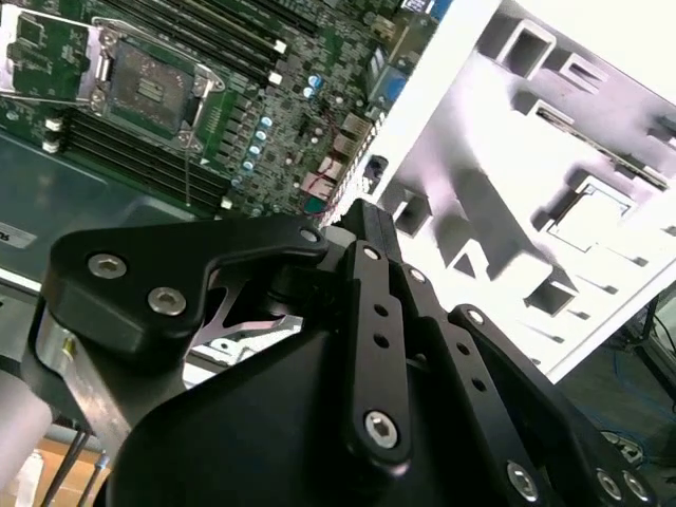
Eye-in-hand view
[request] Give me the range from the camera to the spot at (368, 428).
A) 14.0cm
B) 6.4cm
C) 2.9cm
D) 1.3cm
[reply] B) 6.4cm
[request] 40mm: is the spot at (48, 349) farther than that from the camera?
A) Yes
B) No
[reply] A) Yes
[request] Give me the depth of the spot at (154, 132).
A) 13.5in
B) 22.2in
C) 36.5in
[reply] A) 13.5in
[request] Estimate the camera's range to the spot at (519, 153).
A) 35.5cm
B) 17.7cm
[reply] A) 35.5cm
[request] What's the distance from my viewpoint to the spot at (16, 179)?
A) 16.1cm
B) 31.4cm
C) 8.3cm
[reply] B) 31.4cm
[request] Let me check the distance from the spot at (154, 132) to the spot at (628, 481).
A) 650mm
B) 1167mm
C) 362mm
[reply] C) 362mm
